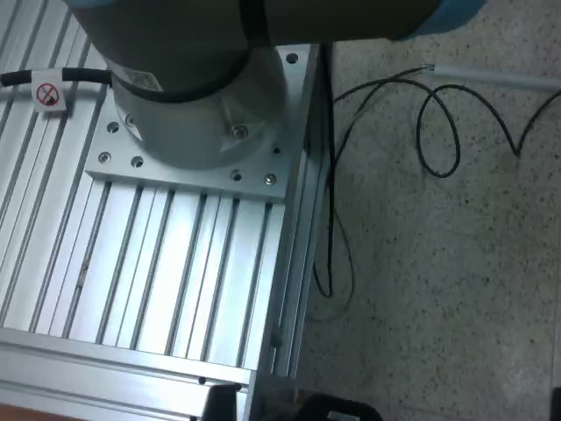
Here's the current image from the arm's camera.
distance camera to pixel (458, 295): 47 inches.
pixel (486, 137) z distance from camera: 52 inches.
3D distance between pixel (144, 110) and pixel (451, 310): 38 inches.
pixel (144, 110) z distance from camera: 16 inches.
